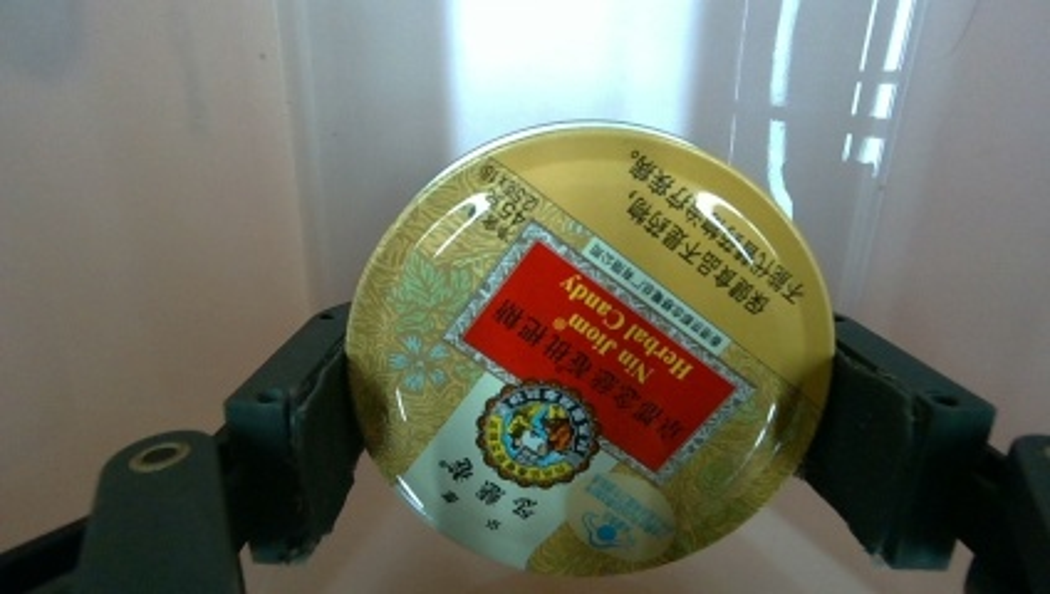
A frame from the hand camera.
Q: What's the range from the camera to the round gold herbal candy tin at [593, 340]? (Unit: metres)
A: 0.068 m
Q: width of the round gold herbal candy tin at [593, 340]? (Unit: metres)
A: 0.062 m
